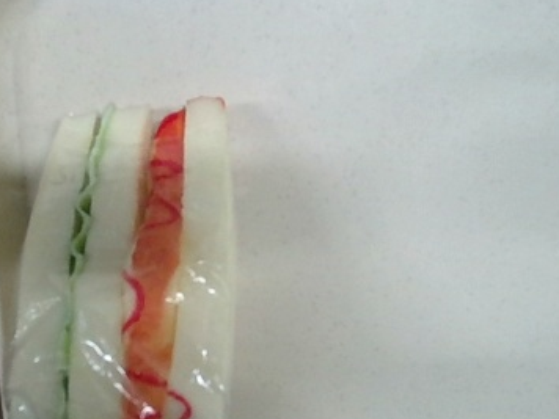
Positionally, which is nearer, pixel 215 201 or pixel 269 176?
pixel 215 201

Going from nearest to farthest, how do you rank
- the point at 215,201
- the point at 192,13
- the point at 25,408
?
the point at 25,408 < the point at 215,201 < the point at 192,13

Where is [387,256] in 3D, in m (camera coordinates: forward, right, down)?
(0.191, 0.032, 0.014)

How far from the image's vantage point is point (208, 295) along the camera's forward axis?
0.13 metres

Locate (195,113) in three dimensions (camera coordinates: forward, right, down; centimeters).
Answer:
(15.7, -2.2, -2.5)

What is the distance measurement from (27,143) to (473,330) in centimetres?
14.9

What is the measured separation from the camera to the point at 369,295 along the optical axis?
0.633ft

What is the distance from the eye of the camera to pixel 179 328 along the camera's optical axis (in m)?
0.12

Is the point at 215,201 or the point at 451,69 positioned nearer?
the point at 215,201

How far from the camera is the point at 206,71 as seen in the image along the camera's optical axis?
0.18 metres

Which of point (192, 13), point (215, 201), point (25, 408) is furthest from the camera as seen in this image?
point (192, 13)

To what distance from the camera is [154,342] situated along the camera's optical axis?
120mm

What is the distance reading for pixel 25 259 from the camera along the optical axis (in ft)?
0.42

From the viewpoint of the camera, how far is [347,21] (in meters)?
0.18

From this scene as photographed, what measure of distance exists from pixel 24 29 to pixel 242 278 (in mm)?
100

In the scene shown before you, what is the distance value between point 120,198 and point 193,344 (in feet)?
0.13

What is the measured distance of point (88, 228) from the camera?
13.2cm

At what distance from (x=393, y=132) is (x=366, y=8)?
0.119 ft

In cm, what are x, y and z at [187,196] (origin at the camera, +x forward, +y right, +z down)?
(13.8, -2.1, -0.3)

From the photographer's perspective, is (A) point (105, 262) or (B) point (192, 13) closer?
(A) point (105, 262)

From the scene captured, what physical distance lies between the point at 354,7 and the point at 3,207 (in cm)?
12.2

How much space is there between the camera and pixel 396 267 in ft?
0.63
